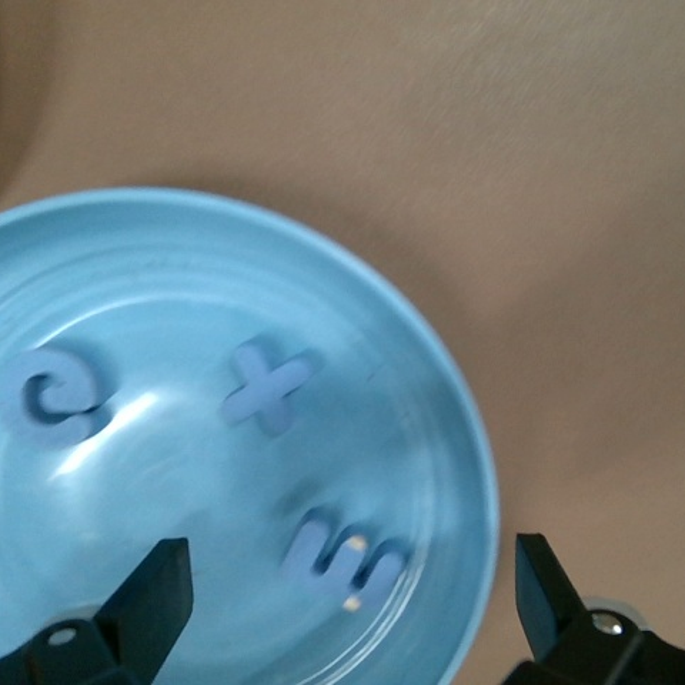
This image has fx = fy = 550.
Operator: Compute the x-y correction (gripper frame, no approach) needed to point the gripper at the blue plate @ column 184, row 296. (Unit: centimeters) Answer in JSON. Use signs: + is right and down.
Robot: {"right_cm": -5.3, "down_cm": -7.4}
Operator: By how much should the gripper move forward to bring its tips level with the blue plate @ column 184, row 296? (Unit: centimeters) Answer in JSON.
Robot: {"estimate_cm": 1.7}
